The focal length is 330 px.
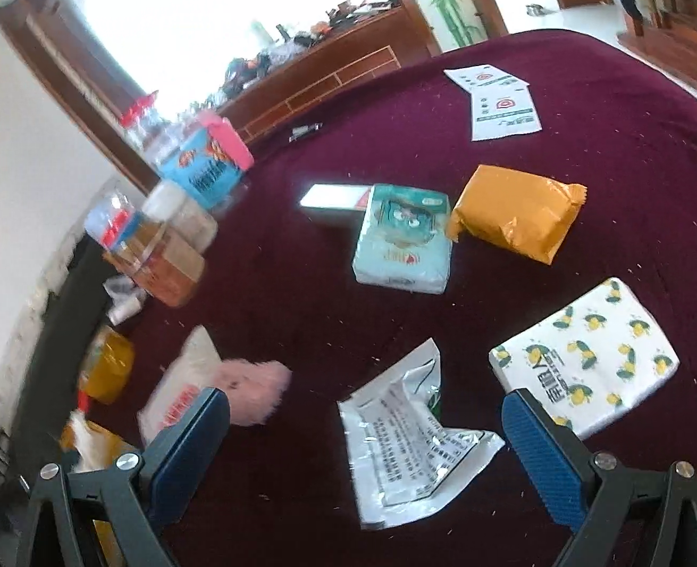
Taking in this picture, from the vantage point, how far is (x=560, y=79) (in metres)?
0.259

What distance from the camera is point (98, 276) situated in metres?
1.114

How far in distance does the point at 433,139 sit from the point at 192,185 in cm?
33.4

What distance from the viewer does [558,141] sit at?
0.690 feet

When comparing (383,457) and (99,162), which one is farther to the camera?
(99,162)

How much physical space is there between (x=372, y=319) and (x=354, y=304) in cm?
2.0

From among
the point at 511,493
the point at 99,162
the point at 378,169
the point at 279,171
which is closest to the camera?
the point at 511,493

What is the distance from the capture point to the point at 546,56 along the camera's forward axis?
0.993 ft

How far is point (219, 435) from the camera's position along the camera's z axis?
0.319 ft

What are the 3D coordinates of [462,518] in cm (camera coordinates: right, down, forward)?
(4.9, 10.3, 10.9)

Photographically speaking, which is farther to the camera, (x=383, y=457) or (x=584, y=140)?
(x=584, y=140)

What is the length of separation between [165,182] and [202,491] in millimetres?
400

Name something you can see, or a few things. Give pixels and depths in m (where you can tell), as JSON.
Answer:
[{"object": "crumpled silver pouch", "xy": [410, 448], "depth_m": 0.126}, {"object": "lemon-print tissue pack", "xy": [591, 357], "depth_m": 0.102}, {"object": "maroon worktop", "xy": [633, 160]}]

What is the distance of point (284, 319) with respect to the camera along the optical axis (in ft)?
0.817

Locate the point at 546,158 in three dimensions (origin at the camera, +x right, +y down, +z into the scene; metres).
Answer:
(0.152, -0.098, 0.207)

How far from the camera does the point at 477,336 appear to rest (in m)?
0.161

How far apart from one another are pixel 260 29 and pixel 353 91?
2.833 ft

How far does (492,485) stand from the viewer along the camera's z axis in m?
0.112
